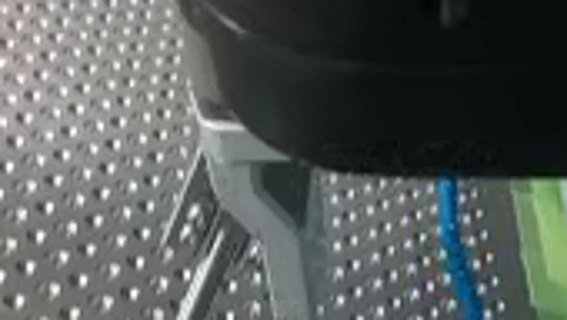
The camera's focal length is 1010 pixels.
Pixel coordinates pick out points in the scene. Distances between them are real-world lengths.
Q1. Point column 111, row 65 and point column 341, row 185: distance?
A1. Straight line: 0.136 m.

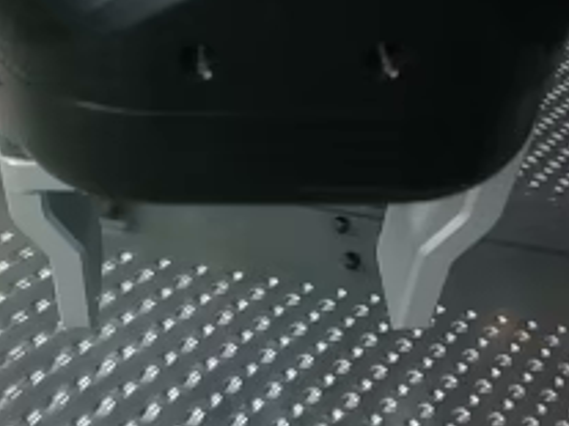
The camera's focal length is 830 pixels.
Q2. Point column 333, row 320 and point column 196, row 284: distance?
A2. Straight line: 0.075 m.

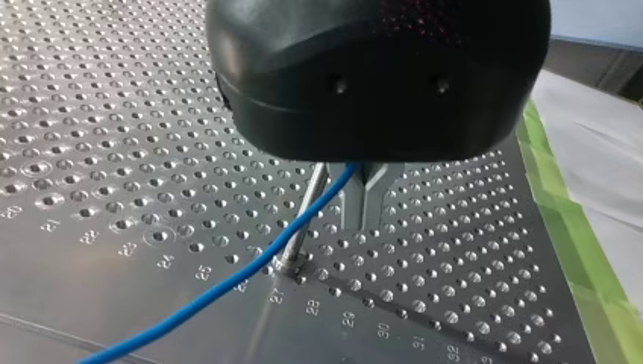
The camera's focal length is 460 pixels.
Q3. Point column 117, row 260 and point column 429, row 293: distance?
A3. Straight line: 0.175 m.

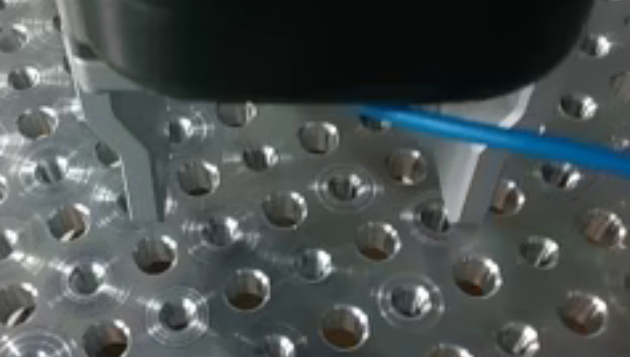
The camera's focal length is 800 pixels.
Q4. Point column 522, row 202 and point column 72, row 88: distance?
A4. Straight line: 0.103 m.

